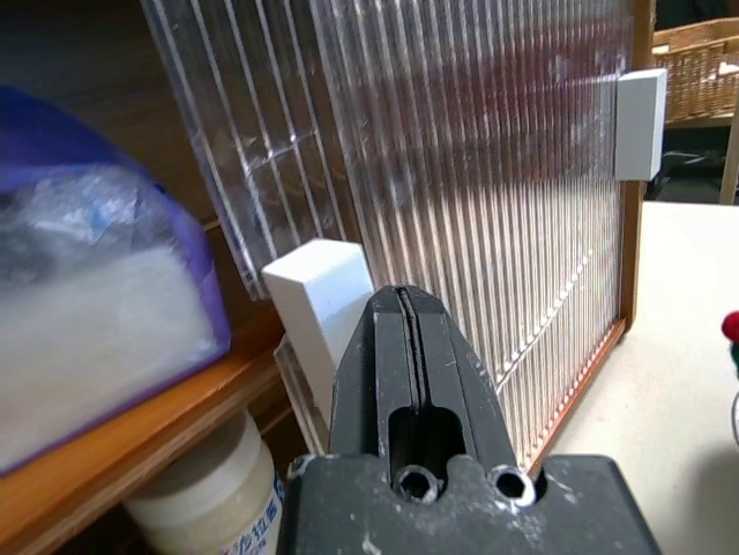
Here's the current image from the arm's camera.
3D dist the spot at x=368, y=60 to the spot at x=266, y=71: 1.1 inches.
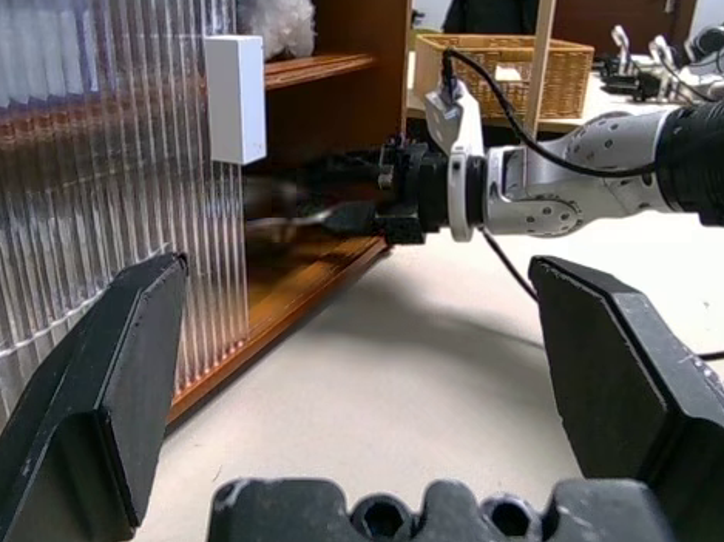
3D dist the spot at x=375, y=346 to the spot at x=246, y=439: 4.4 inches.
